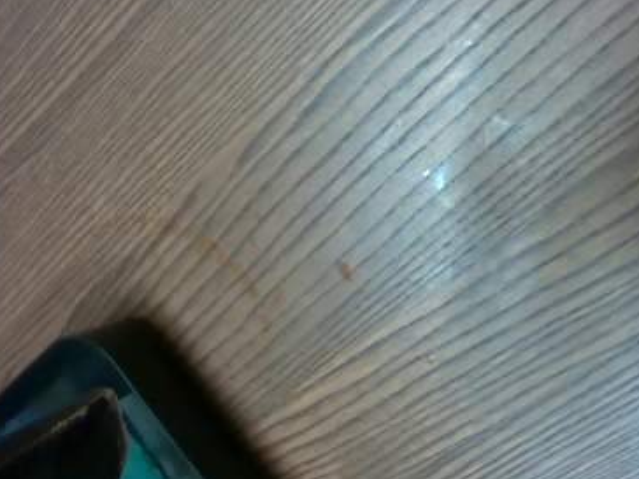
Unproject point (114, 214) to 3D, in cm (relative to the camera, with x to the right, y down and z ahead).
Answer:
(-11.3, -1.4, 33.7)

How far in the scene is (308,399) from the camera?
0.318m

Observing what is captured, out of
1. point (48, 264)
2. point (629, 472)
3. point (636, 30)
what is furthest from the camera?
point (48, 264)

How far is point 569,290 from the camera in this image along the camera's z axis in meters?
0.250

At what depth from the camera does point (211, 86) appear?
0.967 feet

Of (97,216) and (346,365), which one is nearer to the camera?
(346,365)

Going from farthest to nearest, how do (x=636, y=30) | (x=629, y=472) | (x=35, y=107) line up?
(x=35, y=107) > (x=629, y=472) > (x=636, y=30)

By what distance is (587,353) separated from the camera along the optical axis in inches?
9.99

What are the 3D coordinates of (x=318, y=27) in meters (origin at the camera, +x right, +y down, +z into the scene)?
(0.000, -0.100, 0.266)

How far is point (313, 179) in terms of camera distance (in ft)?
0.937

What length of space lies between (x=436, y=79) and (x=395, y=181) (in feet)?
0.167

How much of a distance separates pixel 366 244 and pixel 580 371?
0.389 feet

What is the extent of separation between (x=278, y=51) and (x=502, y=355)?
183mm

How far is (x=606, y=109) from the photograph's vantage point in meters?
0.226

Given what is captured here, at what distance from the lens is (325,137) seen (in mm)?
278

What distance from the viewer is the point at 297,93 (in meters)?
0.278

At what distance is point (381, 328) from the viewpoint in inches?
11.45

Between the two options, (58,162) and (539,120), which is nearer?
(539,120)

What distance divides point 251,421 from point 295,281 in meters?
0.091

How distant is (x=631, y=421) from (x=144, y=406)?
0.234 m

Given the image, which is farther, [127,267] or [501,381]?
[127,267]

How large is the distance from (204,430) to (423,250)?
15.4 cm

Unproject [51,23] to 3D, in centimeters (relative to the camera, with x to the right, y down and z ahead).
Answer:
(-14.3, -11.7, 32.2)
